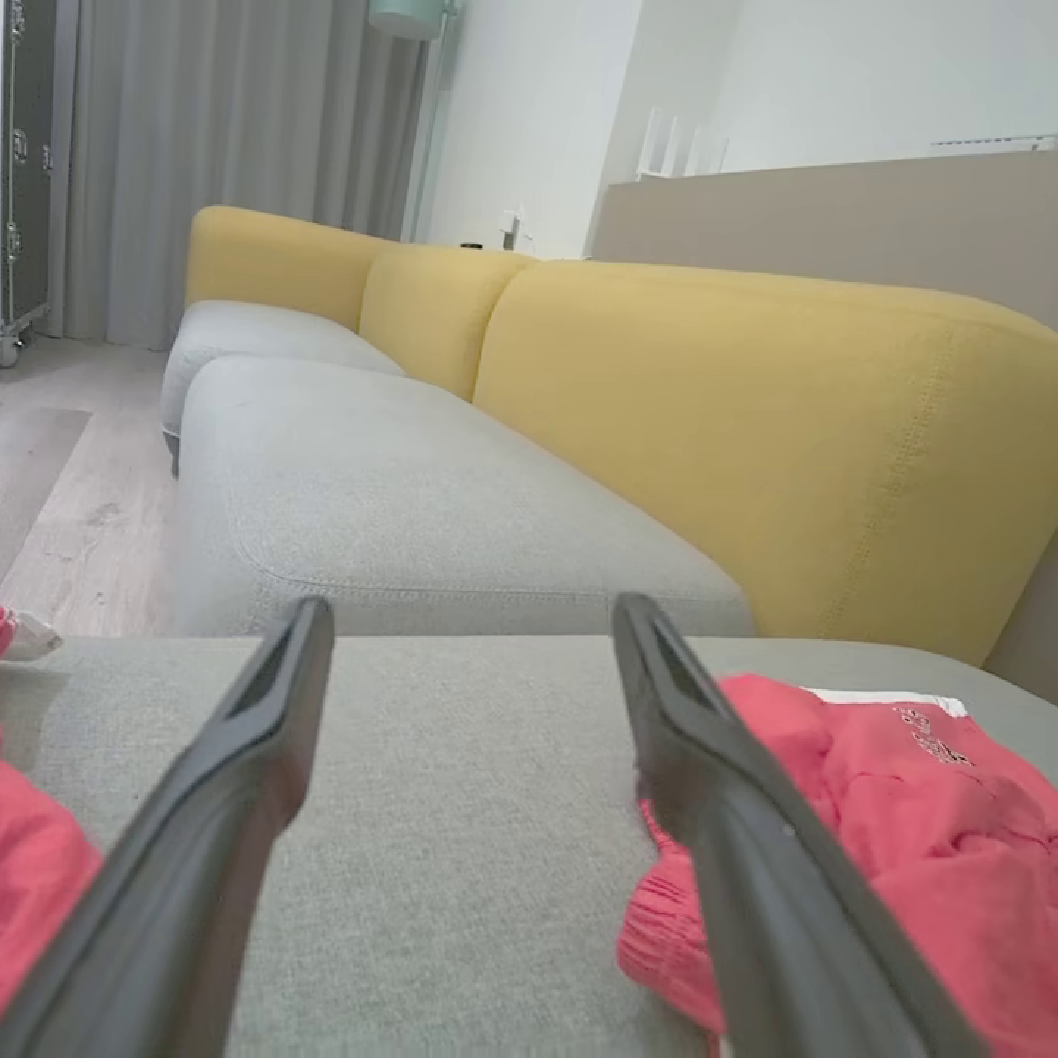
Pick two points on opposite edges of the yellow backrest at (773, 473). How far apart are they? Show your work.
Physical span ≈ 41.2 cm
Edge pixels: (754, 614), (801, 279)
Apparent span = √((801 − 754)² + (614 − 279)²) = 338 px
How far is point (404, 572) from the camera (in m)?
0.604
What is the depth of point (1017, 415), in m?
0.696
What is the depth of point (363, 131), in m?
3.119
